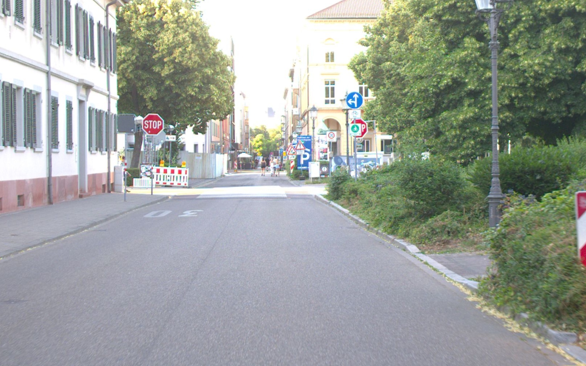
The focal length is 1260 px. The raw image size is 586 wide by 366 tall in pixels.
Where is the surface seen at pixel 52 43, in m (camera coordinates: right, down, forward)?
(-7.11, -4.11, 37.16)

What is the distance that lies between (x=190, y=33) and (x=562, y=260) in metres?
59.0

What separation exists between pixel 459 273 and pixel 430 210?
537 centimetres

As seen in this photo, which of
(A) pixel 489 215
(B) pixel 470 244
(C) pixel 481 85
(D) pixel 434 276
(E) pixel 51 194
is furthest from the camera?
(C) pixel 481 85

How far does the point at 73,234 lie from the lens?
25701 mm

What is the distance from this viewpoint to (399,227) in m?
24.2

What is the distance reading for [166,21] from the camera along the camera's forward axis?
7031 centimetres

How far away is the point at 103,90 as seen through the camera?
46707mm

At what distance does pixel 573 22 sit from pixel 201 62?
30687 millimetres

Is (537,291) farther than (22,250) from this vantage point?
No

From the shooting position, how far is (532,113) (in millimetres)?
41213

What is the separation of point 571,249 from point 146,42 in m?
60.3

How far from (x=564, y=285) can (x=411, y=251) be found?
388 inches

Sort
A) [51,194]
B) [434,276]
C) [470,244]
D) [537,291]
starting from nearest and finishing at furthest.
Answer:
[537,291], [434,276], [470,244], [51,194]

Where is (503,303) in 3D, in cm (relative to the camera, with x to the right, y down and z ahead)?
(214, 122, 1277)

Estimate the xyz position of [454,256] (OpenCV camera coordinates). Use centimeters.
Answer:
(248, 111, 1924)

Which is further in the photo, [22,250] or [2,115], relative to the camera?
[2,115]

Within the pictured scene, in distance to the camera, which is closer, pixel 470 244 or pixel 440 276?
pixel 440 276

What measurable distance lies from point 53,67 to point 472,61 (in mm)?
13943

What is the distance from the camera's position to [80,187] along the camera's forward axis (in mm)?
42084

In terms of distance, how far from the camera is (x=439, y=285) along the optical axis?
50.3ft

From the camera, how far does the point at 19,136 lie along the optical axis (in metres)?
32.1

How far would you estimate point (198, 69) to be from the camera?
72.4 metres
